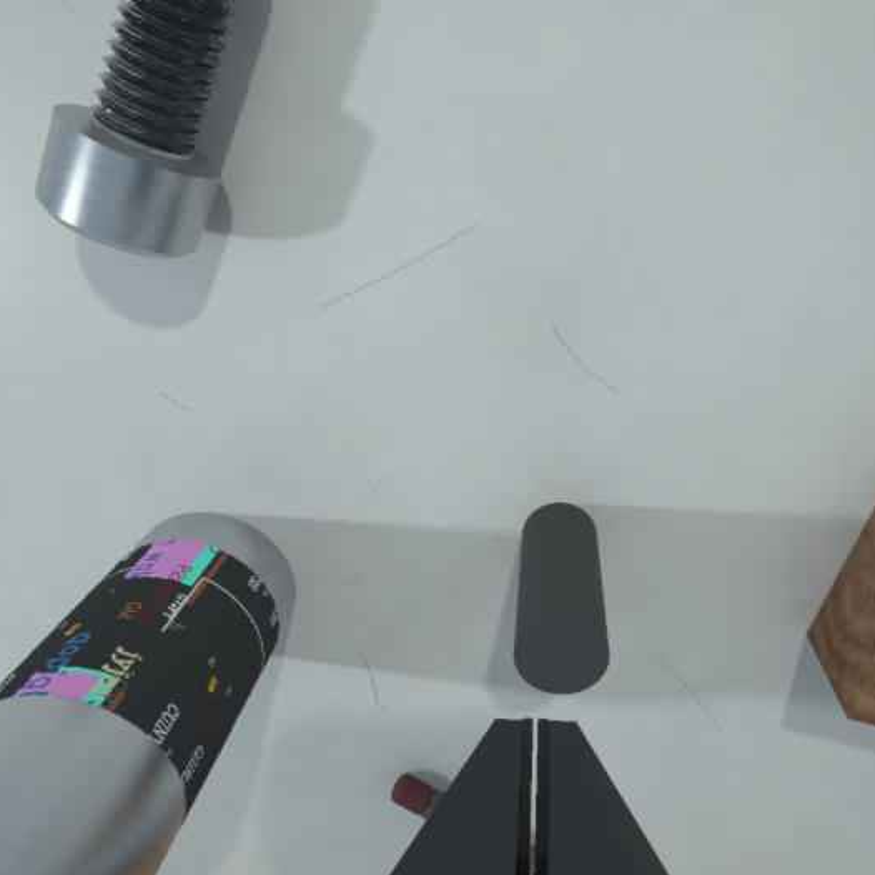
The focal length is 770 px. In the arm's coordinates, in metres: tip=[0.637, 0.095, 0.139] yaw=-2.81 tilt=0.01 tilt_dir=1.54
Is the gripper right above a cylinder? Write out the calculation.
Cylinder: pixel (561, 603)
Spot straight below the gripper: (542, 475)
Gap right in the image ≈ 0.005 m
Gap up in the image ≈ -0.007 m
Image right, in the arm's axes = (cos(yaw), sin(yaw)) = (cos(-2.81), sin(-2.81)) = (-0.946, -0.326)
Image up, in the arm's axes = (-sin(yaw), cos(yaw)) = (0.326, -0.946)
Move = gap right × image right + gap up × image up = 0.005 × (-0.946, -0.326) + (-0.007) × (0.326, -0.946) = (-0.007, 0.005) m
Target = tip + move = (0.637, 0.095) + (-0.007, 0.005) = (0.630, 0.100) m
Length of the move = √((-0.007)² + 0.005²) = 0.009 m
Lined up (within 0.02 m)? 0.009 < 0.02, so yes
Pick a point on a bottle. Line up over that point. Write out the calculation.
Bottle: pixel (110, 721)
Spot straight below the gripper: (542, 475)
Gap right in the image ≈ -0.078 m
Gap up in the image ≈ -0.018 m
Image right, in the arm's axes = (cos(yaw), sin(yaw)) = (cos(-2.81), sin(-2.81)) = (-0.946, -0.326)
Image up, in the arm's axes = (-sin(yaw), cos(yaw)) = (0.326, -0.946)
Move = gap right × image right + gap up × image up = -0.078 × (-0.946, -0.326) + (-0.018) × (0.326, -0.946) = (0.068, 0.042) m
Target = tip + move = (0.637, 0.095) + (0.068, 0.042) = (0.705, 0.137) m
Length of the move = √(0.068² + 0.042²) = 0.080 m
Lined up already (within 0.02 m)? 0.080 ≥ 0.02, so no
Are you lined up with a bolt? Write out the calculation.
Bolt: pixel (140, 135)
Spot straight below the gripper: (542, 475)
Gap right in the image ≈ -0.079 m
Gap up in the image ≈ 0.081 m
Image right, in the arm's axes = (cos(yaw), sin(yaw)) = (cos(-2.81), sin(-2.81)) = (-0.946, -0.326)
Image up, in the arm's axes = (-sin(yaw), cos(yaw)) = (0.326, -0.946)
Move = gap right × image right + gap up × image up = -0.079 × (-0.946, -0.326) + 0.081 × (0.326, -0.946) = (0.101, -0.051) m
Target = tip + move = (0.637, 0.095) + (0.101, -0.051) = (0.738, 0.044) m
Length of the move = √(0.101² + (-0.051)²) = 0.113 m
Lined up (within 0.02 m)? 0.113 ≥ 0.02, so no
